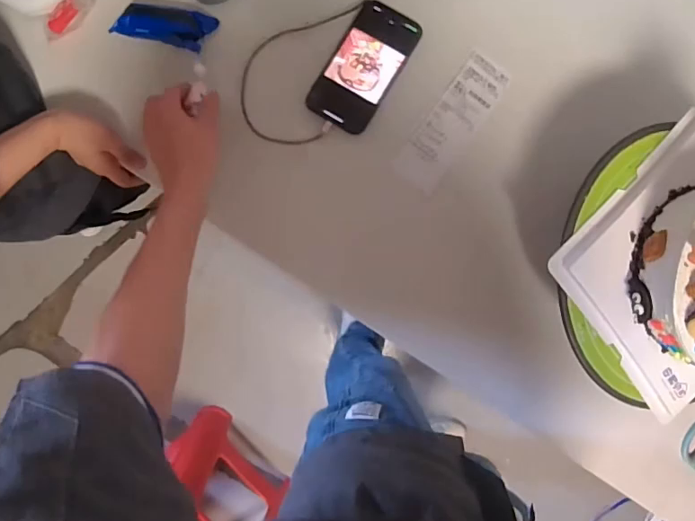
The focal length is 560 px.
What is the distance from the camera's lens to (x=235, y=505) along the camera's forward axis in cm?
140.3

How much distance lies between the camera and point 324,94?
0.587 m

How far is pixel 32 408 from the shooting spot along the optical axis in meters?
0.263

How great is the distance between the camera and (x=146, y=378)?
37.9cm

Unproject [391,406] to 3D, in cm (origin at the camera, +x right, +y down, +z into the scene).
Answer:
(5.3, 17.1, 63.6)

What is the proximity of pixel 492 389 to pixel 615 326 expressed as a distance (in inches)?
7.66

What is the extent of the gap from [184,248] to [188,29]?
0.263 m

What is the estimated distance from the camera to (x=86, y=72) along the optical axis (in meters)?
0.601

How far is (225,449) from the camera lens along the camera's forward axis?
1328mm

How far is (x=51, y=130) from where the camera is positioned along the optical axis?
0.534 metres

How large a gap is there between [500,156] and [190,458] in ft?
3.304

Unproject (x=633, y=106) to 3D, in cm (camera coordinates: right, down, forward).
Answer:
(35.1, -18.8, 59.1)

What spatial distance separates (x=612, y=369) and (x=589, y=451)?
0.702ft

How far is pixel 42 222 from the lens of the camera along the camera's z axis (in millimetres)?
638

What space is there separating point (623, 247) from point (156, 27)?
0.531 meters

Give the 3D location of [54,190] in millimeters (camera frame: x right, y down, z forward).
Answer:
(-371, -93, 632)

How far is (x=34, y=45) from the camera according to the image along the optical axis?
1.906 ft
